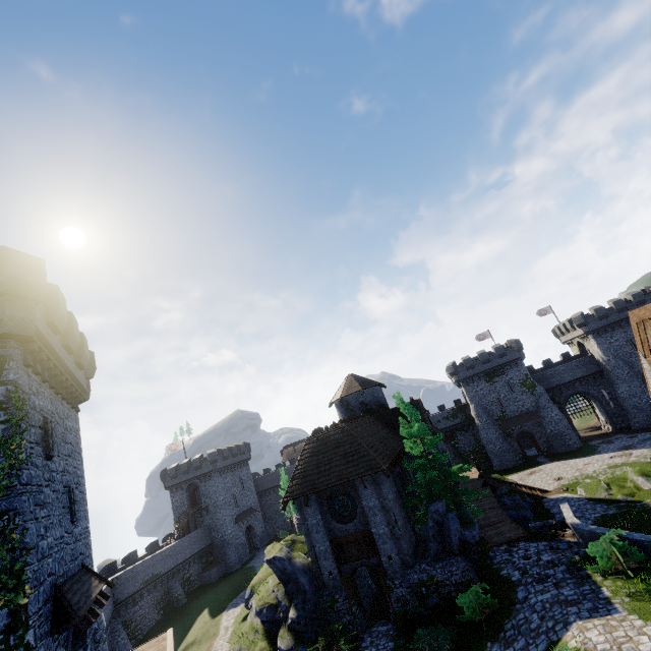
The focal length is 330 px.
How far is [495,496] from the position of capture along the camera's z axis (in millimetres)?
26391

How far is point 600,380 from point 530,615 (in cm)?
5034

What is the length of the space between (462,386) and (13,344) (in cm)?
5453

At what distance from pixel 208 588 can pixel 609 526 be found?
154ft

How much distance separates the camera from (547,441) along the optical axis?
48.1 meters

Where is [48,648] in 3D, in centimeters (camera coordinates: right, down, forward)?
(-836, 974, 981)

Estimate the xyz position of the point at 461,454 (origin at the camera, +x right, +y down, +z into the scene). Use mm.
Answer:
(22619, 21433, 54219)

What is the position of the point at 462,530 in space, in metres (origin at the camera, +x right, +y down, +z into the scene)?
(7.45, 11.16, 17.72)

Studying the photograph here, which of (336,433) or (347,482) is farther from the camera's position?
(336,433)

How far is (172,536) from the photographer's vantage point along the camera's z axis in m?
49.5

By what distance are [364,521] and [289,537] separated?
48.0ft

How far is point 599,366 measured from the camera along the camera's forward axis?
164 ft

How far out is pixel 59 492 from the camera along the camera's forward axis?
1326cm

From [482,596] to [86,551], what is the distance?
18.8 metres

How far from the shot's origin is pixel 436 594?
17062mm

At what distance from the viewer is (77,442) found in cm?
1762

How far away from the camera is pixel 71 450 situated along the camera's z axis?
16.2 meters

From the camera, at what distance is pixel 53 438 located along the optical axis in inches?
511

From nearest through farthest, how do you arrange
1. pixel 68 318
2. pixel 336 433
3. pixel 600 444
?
pixel 68 318 → pixel 336 433 → pixel 600 444

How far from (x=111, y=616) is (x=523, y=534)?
135ft

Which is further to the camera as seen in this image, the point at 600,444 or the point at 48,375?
the point at 600,444

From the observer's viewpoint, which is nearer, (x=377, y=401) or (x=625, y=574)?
(x=625, y=574)

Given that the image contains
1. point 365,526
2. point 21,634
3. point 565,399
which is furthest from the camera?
point 565,399
